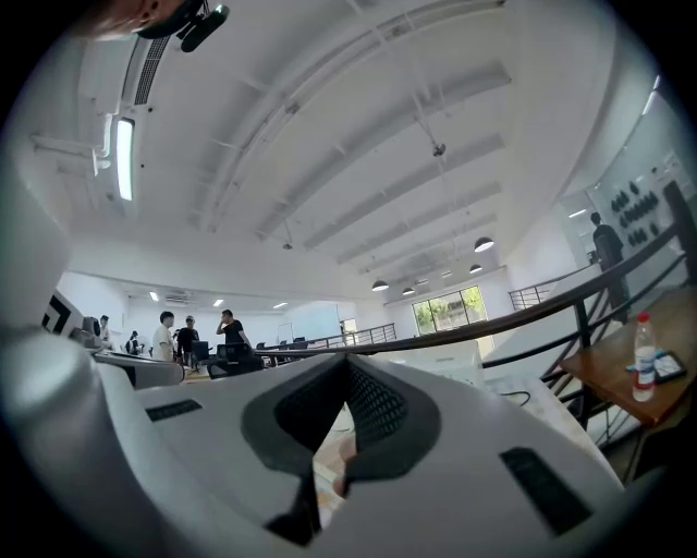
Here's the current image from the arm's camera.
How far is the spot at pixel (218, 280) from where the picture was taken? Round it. Roughly 3.2 metres
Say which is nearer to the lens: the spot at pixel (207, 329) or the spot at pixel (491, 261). The spot at pixel (207, 329)
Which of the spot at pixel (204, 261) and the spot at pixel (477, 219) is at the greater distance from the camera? The spot at pixel (477, 219)
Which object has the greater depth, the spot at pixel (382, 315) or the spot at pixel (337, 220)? The spot at pixel (382, 315)
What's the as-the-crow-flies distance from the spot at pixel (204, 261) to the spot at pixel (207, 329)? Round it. Roughly 2.3 metres
